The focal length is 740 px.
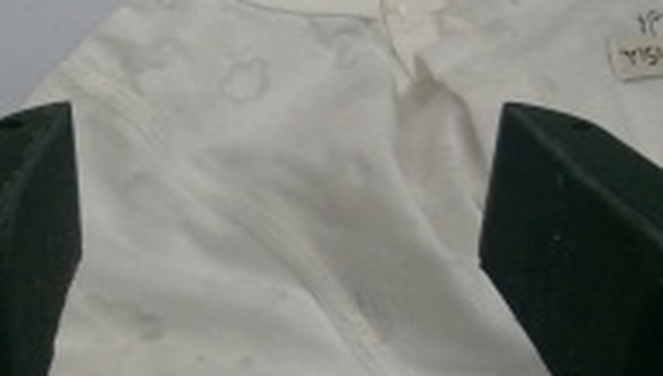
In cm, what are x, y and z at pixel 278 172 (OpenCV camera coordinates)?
(-1.6, -0.4, 21.6)

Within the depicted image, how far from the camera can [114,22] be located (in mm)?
231

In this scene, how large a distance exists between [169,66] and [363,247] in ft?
0.269

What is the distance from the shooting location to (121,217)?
7.65 inches

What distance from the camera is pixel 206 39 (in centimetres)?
23.7

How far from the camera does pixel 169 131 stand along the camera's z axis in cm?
21.4

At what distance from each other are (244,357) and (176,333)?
0.018m

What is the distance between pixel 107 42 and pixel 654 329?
0.186 metres

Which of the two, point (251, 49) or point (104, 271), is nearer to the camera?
point (104, 271)

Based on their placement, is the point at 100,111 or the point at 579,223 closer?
the point at 579,223

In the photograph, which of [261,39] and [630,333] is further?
[261,39]

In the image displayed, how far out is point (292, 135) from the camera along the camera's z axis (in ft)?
0.738

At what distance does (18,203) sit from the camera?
81mm

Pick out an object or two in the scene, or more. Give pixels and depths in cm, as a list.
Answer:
- garment (264, 213): 20.8 cm

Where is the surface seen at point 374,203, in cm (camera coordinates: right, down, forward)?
(1.2, 0.5, 22.0)

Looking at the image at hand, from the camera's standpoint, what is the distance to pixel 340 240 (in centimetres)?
21.0

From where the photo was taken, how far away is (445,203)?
22.6 centimetres
